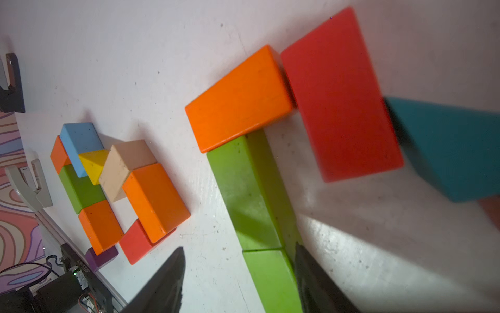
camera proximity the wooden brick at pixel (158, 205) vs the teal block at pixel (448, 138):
The teal block.
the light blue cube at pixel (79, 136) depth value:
22.0 cm.
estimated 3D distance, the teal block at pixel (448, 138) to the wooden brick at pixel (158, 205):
18.4 cm.
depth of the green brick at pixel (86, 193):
25.0 cm.
